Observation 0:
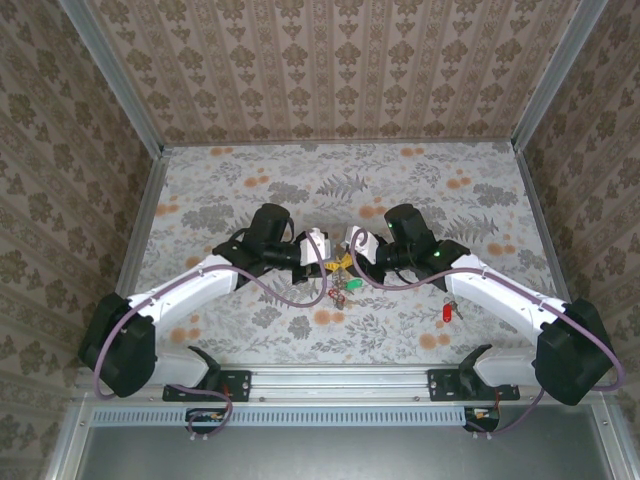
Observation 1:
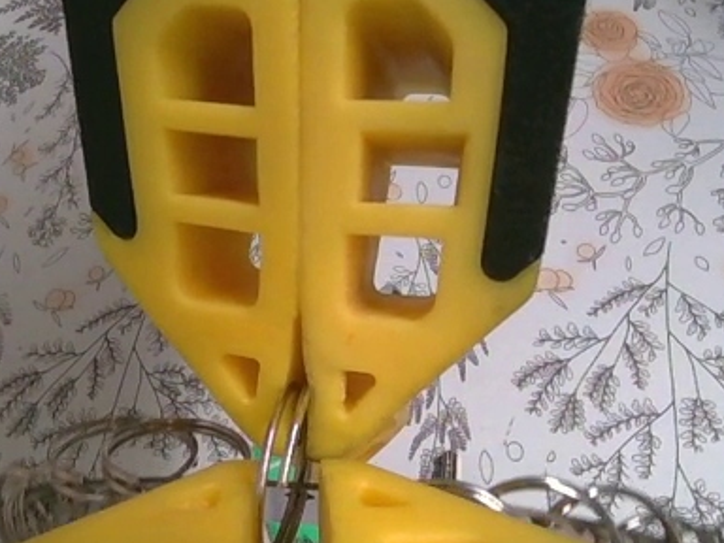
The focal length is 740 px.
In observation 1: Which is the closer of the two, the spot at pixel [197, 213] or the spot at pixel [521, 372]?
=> the spot at pixel [197, 213]
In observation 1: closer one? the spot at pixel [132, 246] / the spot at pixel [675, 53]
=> the spot at pixel [132, 246]
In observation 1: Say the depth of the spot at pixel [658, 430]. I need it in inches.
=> 10.4 inches
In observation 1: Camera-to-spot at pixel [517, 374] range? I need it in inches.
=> 10.9 inches
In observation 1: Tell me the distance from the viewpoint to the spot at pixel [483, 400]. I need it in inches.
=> 10.7 inches
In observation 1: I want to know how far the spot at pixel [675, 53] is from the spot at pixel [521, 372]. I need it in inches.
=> 7.0 inches
